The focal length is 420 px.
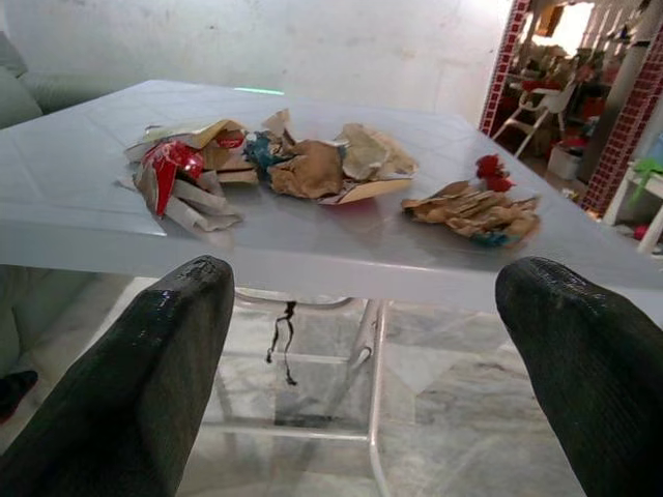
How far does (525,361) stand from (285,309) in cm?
72.6

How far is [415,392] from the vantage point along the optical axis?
1.164 metres

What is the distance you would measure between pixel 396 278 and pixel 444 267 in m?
0.040

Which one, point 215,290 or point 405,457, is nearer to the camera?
point 215,290

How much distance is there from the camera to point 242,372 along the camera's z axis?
1.161 m

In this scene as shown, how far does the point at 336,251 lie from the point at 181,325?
0.273 meters

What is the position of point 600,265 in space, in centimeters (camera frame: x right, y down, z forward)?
(23.8, 2.0, 36.9)

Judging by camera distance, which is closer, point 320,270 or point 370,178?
point 320,270

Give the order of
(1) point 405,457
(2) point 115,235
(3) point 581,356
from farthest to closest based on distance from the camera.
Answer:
(1) point 405,457
(2) point 115,235
(3) point 581,356

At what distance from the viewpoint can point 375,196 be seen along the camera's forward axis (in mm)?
455

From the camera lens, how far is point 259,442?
3.188 ft

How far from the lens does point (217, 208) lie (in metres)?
0.364

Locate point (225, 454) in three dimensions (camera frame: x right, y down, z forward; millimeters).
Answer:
(-236, 472, 937)

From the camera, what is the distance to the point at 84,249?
327mm

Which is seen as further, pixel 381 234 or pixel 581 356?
pixel 381 234

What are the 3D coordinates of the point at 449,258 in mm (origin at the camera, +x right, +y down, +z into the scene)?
(99, 13, 351)

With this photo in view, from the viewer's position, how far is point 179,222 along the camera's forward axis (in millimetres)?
344

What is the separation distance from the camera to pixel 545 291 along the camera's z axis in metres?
0.084

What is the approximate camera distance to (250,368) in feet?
3.854

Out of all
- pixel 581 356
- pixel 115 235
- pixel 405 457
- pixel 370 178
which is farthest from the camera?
pixel 405 457

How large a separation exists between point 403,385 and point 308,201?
0.906 metres

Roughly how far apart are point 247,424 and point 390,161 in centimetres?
78.9

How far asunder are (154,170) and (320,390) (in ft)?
2.942
